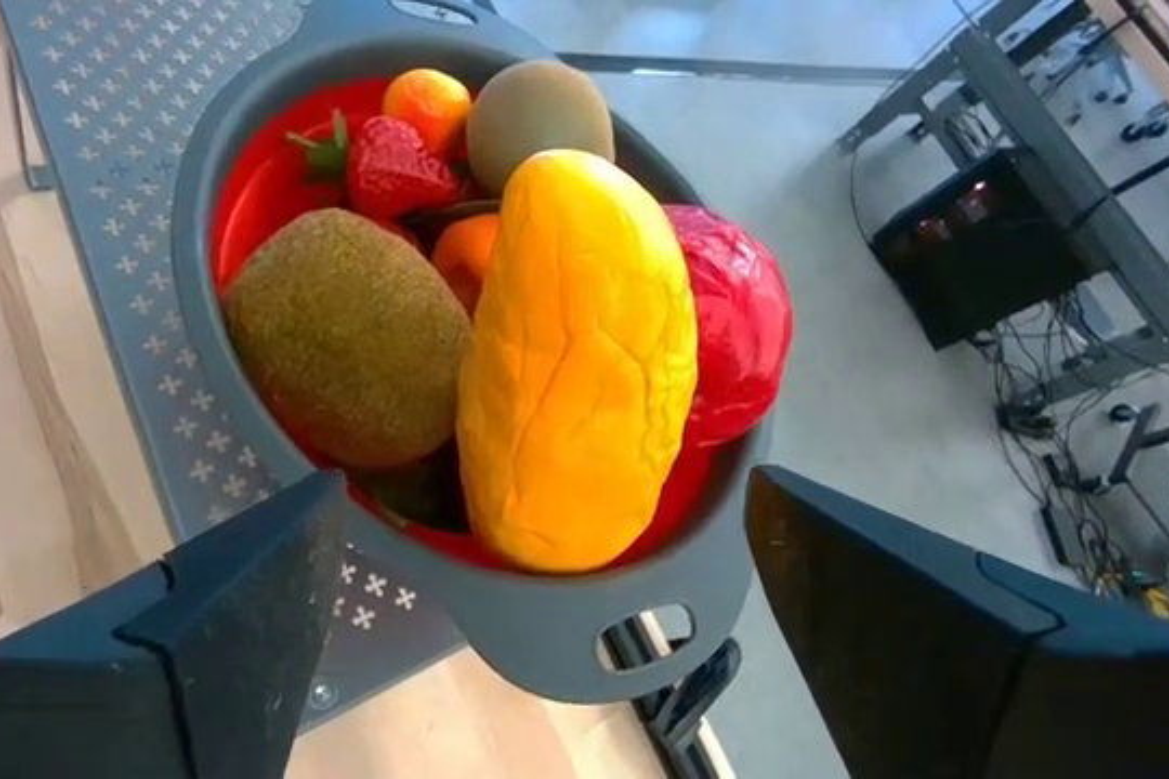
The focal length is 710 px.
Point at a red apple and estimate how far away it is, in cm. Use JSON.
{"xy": [737, 325], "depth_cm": 19.5}
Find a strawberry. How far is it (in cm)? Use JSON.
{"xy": [388, 167], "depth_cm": 22.2}
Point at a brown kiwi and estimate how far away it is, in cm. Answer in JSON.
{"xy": [347, 336], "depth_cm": 17.2}
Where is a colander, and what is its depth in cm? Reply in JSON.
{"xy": [678, 568], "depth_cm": 19.6}
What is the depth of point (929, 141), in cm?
289.5
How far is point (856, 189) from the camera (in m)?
2.476
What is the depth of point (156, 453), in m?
0.226
